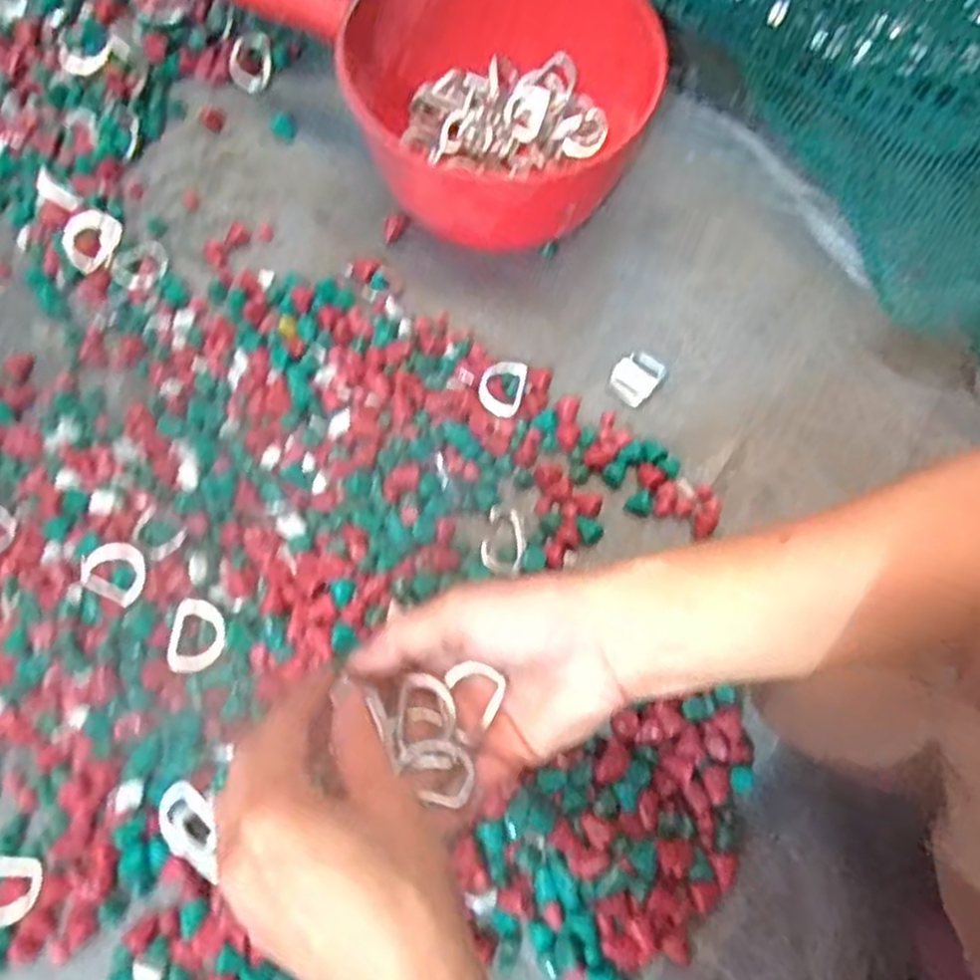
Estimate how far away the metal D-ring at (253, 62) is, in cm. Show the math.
Opposite edges: (250, 31), (250, 94)
Actual size: about 4.4 cm
Size in pixels = 94 - 31 = 63 px
Focal length: about 800 px
Distance = focal length * actual size / size in pixels = 800 * 4.4 / 63 = 55.9 cm
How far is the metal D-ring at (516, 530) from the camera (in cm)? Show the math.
Opposite edges: (513, 508), (495, 575)
Actual size: about 3.9 cm
Size in pixels = sqrt((513 - 495)^2 + (575 - 508)^2) = 69 px
Distance = focal length * actual size / size in pixels = 800 * 3.9 / 69 = 45.2 cm
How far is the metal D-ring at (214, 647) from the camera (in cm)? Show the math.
Opposite edges: (195, 598), (195, 673)
Actual size: about 3.9 cm
Size in pixels = 673 - 598 = 75 px
Distance = focal length * actual size / size in pixels = 800 * 3.9 / 75 = 41.6 cm
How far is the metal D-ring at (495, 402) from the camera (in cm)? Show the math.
Opposite edges: (503, 361), (503, 419)
Actual size: about 3.4 cm
Size in pixels = 419 - 361 = 58 px
Distance = focal length * actual size / size in pixels = 800 * 3.4 / 58 = 46.9 cm
